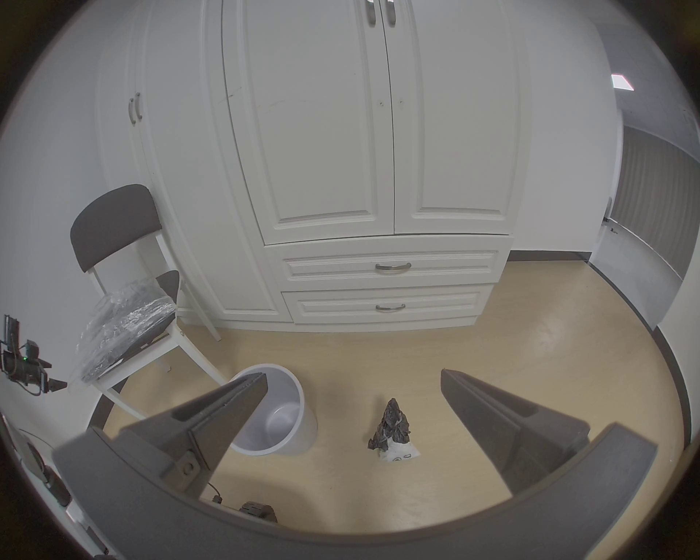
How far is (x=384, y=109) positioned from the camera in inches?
13.23

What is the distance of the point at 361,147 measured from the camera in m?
0.39

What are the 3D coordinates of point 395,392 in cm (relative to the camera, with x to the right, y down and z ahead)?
(15.7, 38.2, 58.1)

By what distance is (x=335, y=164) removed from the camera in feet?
1.38

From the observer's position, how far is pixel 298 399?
1.708 ft

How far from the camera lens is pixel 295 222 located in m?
0.52

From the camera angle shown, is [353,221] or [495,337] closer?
[353,221]

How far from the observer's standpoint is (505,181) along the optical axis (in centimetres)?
39.4

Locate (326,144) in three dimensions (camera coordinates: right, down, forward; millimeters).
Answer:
(-57, -325, 392)

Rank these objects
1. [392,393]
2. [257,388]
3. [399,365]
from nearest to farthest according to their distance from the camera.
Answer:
[257,388]
[392,393]
[399,365]

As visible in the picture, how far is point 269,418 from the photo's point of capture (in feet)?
1.69

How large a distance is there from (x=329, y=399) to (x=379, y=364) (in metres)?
0.23

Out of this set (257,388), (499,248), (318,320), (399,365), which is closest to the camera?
(257,388)

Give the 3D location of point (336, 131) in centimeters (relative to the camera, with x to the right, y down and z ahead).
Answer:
(-3.1, -35.0, 37.2)

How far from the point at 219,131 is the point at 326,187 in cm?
34.4

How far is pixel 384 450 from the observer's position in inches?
15.22

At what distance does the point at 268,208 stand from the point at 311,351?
567mm

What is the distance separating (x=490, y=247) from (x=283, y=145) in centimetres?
65.6

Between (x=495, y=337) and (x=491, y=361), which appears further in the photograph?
(x=495, y=337)

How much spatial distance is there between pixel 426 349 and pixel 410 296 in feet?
0.79

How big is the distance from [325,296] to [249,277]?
29.1 centimetres

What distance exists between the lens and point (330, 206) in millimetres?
487

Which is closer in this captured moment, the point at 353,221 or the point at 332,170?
the point at 332,170
